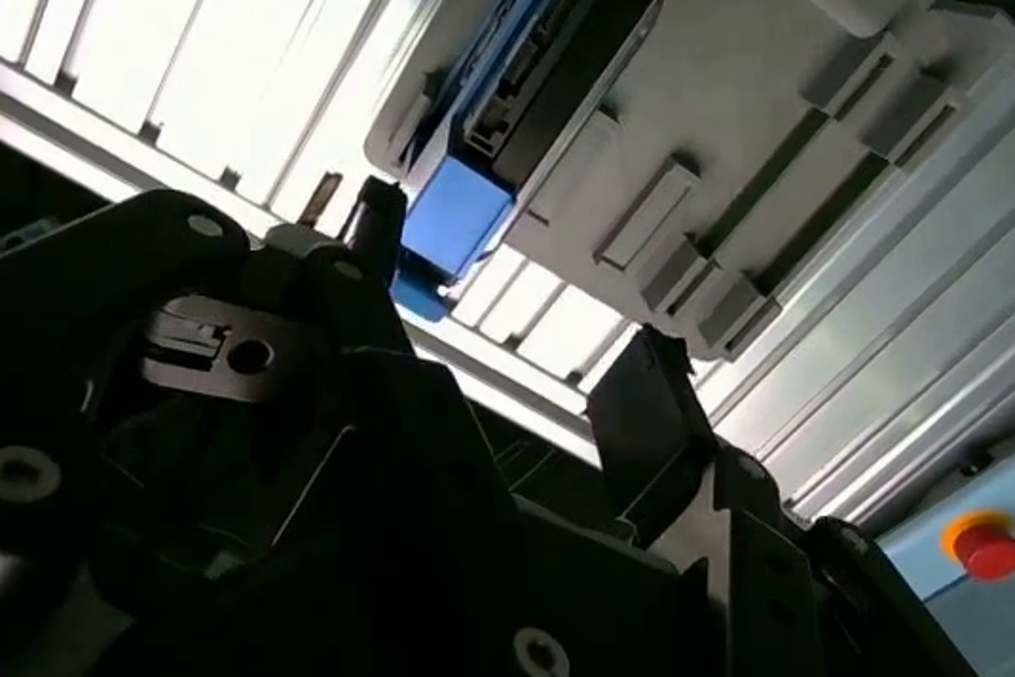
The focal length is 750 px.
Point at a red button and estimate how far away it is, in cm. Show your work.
Location: (991, 554)
Edge pixels: (989, 524), (989, 579)
Size in the image = 579 - 524 = 55 px
Physical size ≈ 2.8 cm
Depth = focal length × physical size / size in the image = 750 × 2.8 / 55 = 38.2 cm
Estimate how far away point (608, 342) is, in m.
0.39
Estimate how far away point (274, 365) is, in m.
0.10
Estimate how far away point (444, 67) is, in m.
0.32
